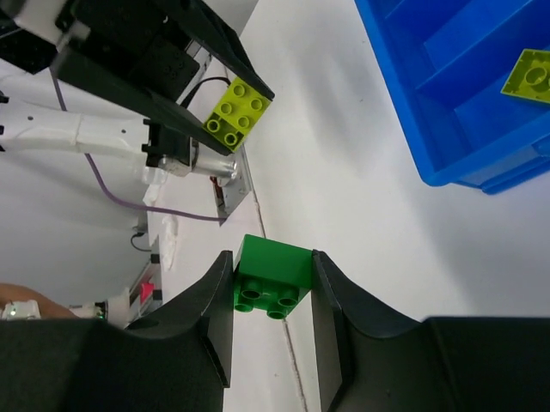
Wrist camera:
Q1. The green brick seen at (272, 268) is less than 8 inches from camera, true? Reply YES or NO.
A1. YES

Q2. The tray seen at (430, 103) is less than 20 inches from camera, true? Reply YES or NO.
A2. YES

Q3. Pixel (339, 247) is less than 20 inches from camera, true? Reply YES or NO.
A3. YES

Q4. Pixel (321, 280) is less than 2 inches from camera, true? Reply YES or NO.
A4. NO

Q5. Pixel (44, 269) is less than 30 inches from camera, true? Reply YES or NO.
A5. NO

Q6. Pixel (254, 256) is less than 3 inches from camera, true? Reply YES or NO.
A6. NO

